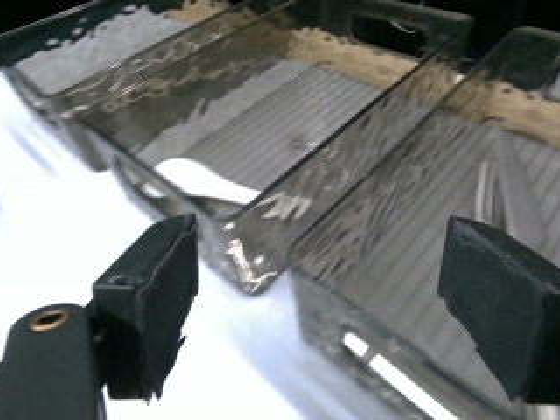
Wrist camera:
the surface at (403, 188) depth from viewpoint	24.6 cm
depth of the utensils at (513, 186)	27.1 cm
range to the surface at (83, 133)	30.1 cm
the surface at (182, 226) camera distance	8.8 cm
